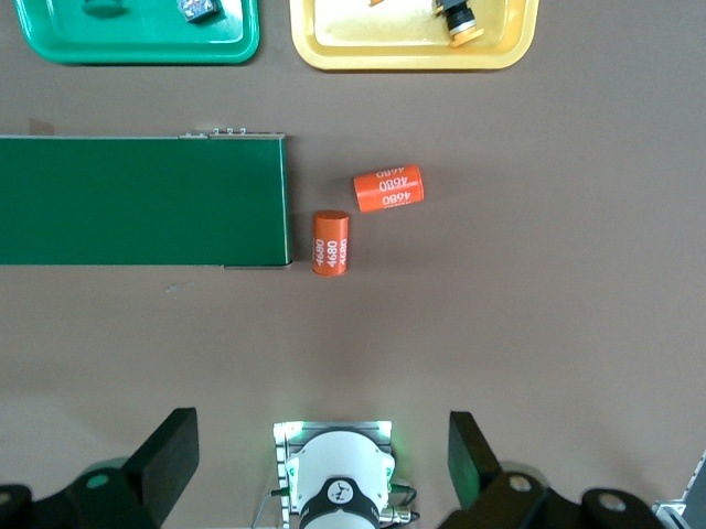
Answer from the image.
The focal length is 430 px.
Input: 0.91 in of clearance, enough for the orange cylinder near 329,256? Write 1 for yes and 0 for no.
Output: 0
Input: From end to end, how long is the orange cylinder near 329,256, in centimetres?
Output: 8.5 cm.
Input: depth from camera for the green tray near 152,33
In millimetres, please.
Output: 479 mm.
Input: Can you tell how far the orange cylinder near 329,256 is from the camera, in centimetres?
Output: 55.2 cm.
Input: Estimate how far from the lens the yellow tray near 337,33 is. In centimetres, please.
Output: 48.4 cm.
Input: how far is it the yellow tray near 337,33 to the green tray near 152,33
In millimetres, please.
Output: 209 mm.
